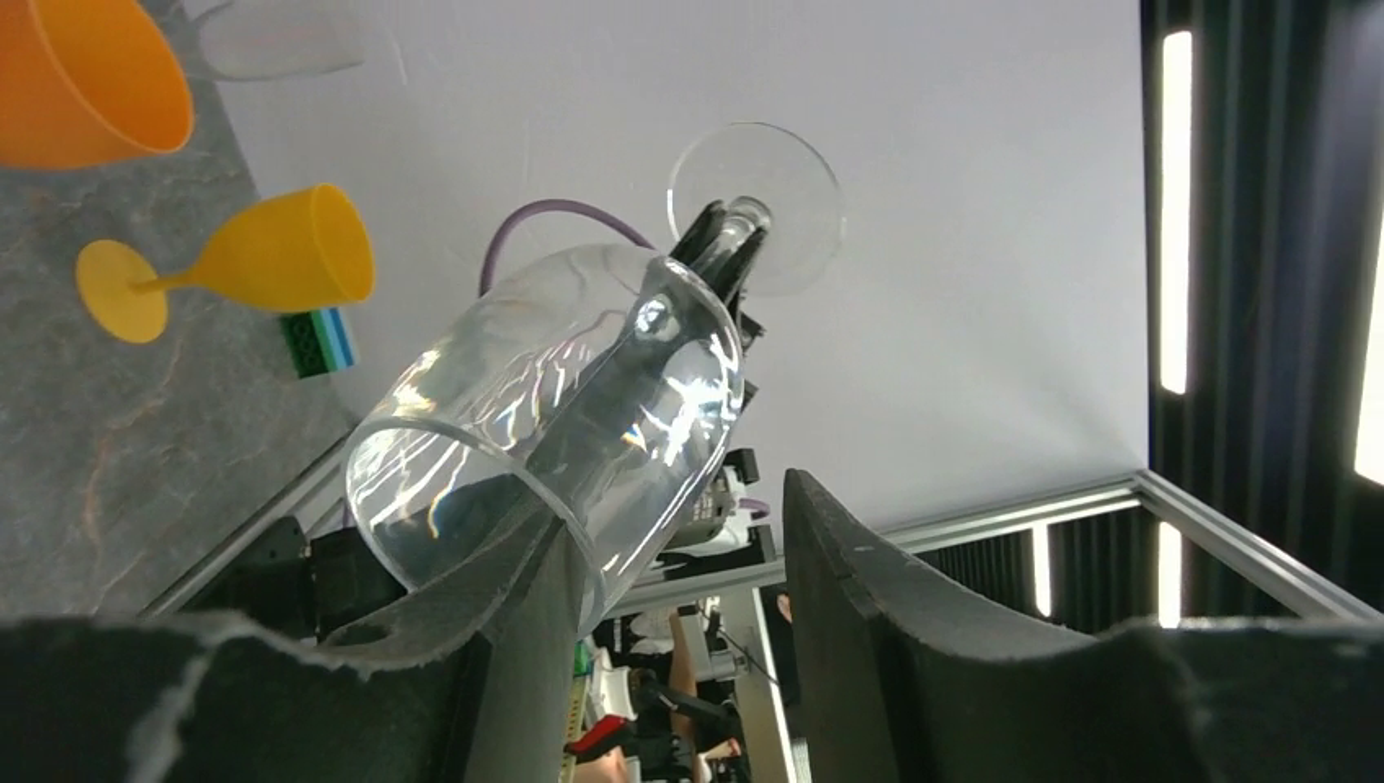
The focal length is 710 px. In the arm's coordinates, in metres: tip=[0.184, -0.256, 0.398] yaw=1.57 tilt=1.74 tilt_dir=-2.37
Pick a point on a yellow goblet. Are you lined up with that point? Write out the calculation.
Yellow goblet: pixel (286, 260)
Going straight down, the gripper lands: left of the image
Offset right in the image ≈ -0.142 m, ignoring height (the point only appears right of the landing spot because of the viewpoint)
Offset up in the image ≈ 0.328 m
Image right, in the arm's axes = (cos(yaw), sin(yaw)) = (cos(1.57), sin(1.57)) = (0.001, 1.000)
Image up, in the arm's axes = (-sin(yaw), cos(yaw)) = (-1.000, 0.001)
Move = offset right * image right + offset up * image up = -0.142 * (0.001, 1.000) + 0.328 * (-1.000, 0.001) = (-0.328, -0.142) m
Goal = tip + move = (0.184, -0.256) + (-0.328, -0.142) = (-0.144, -0.398) m
Length of the move = sqrt((-0.328)^2 + (-0.142)^2) = 0.357 m
Lined up (within 0.02 m)? 0.357 >= 0.02, so no
